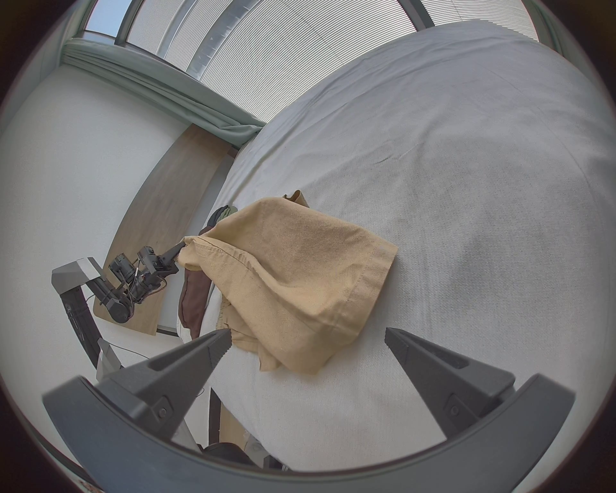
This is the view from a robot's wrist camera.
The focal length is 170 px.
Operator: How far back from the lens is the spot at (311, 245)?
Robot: It's roughly 7.3 inches from the lens.
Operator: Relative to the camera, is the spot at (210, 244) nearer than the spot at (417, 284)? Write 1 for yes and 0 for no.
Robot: 0
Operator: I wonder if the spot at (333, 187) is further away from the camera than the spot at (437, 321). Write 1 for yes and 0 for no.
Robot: 1
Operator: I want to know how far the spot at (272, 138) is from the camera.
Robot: About 27.1 inches.
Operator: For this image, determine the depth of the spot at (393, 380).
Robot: Roughly 4.4 inches from the viewpoint.
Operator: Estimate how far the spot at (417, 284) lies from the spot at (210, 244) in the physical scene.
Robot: 13.1 inches or so.
